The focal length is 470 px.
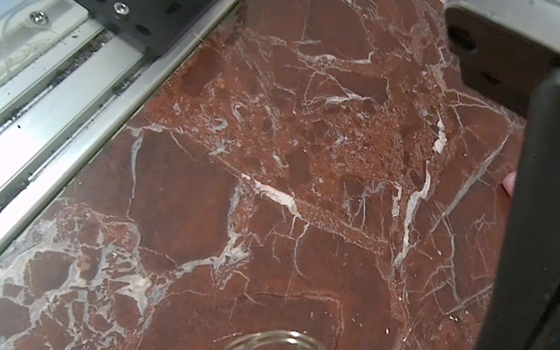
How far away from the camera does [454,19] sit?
9.5 cm

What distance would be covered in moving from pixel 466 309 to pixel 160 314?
25.7 cm

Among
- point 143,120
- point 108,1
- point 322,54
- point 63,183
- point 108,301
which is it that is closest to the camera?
point 108,301

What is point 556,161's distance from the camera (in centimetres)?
7.7

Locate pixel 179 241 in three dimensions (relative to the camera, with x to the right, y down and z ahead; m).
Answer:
(-0.063, 0.043, 0.347)

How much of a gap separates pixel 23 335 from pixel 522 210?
0.947 feet

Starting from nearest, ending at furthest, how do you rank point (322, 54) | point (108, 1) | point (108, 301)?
1. point (108, 301)
2. point (108, 1)
3. point (322, 54)

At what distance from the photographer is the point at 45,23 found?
0.385m

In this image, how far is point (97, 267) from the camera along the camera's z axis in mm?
323

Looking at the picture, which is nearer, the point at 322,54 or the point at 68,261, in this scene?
the point at 68,261

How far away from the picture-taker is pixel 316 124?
43.6 cm

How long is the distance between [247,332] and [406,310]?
13.6cm

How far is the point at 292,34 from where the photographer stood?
47.7 centimetres

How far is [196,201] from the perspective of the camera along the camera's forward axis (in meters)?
0.363

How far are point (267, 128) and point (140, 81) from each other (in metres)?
0.096

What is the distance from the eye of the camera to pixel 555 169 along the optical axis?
7.7cm

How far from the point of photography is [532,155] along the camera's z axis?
0.079 metres

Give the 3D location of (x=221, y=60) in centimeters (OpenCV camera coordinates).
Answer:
(-4.3, -8.9, 43.0)

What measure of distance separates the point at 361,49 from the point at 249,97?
0.154m

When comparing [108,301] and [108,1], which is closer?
[108,301]

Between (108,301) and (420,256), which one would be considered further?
(420,256)

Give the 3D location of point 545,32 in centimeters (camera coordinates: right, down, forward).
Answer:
(5.0, -2.6, 8.0)

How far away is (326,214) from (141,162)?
0.139 m
